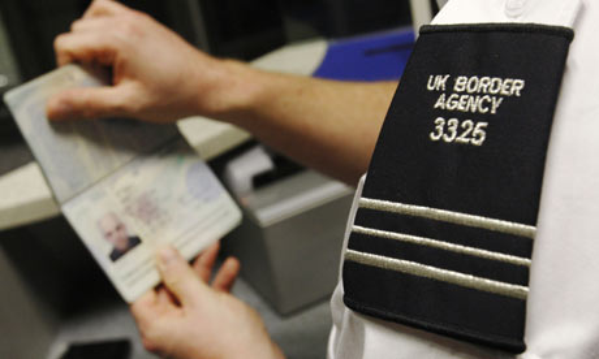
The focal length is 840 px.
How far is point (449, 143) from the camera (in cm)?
37.8
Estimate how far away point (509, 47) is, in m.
0.379
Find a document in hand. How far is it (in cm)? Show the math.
Pixel: (124, 182)
Opposite edges: (20, 86), (197, 252)
Size in pixels = sqrt((197 - 20)**2 + (252 - 86)**2) = 243 px
True size ~ 17.0 cm
Distance = focal length * true size / size in pixels = 840 * 17.0 / 243 = 58.8 cm
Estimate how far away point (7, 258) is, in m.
0.702
